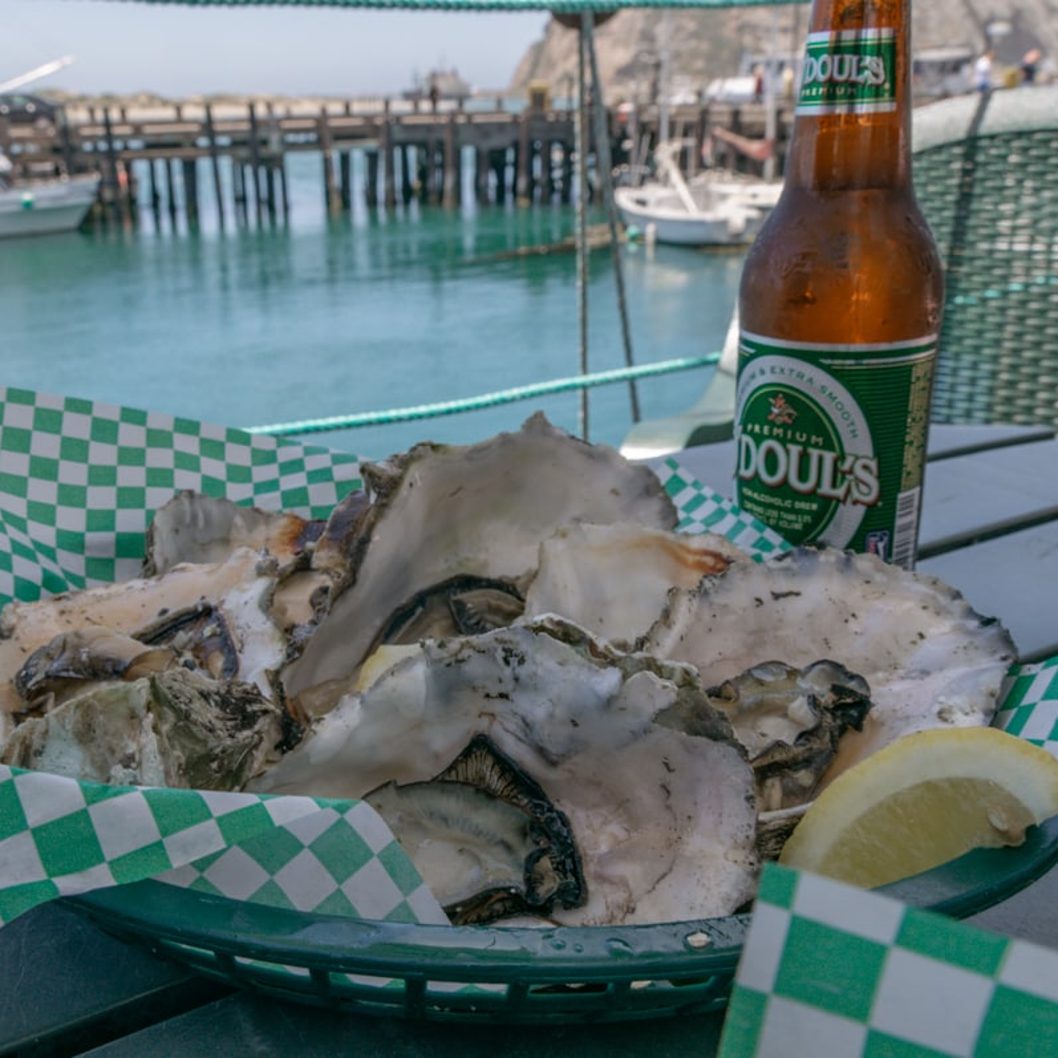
Find the distance between the green plastic basket @ x=507, y=952 and the camera. Give it in millimetres. -> 284 millimeters
How much farther away does the surface at x=839, y=303 sit than the oyster shell @ x=570, y=754 (millimetres)? -> 143 millimeters
What's the depth of the basket of oysters @ x=497, y=718 in this frame (millimetres)? -> 343 millimeters
What distance is the surface at x=242, y=649 from the camera at (millimetres)? -> 420 millimeters
camera to the surface at x=558, y=813 distance pls
Give it in millimetres. -> 346 millimeters
